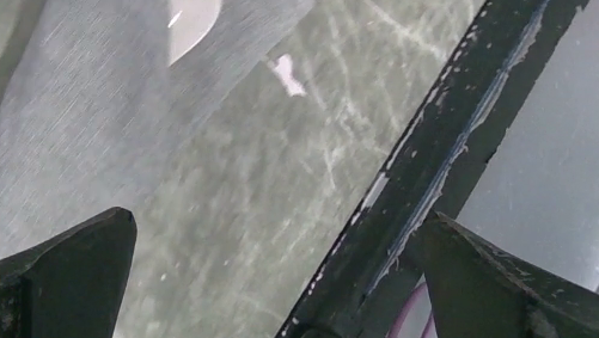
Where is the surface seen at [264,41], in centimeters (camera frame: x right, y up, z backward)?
(-2.0, 7.3, -29.3)

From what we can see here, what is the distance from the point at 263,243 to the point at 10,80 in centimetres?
19.2

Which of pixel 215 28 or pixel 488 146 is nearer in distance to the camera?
pixel 215 28

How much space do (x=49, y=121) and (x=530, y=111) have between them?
0.444 m

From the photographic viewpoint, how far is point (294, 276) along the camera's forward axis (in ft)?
1.299

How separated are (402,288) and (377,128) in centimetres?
16.1

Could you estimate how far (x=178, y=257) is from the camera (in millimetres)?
329

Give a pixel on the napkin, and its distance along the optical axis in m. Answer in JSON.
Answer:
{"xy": [108, 61], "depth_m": 0.237}

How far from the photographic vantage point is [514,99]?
19.11 inches

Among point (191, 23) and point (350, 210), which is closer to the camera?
point (191, 23)

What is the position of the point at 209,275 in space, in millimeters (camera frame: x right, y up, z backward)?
(-60, -71, -348)

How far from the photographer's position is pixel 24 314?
0.089 meters

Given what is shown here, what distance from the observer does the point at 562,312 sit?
77mm

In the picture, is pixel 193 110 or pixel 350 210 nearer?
pixel 193 110

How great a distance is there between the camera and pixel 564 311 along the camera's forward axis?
0.256 ft

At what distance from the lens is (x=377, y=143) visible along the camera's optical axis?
0.403 m

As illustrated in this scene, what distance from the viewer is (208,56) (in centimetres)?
28.0
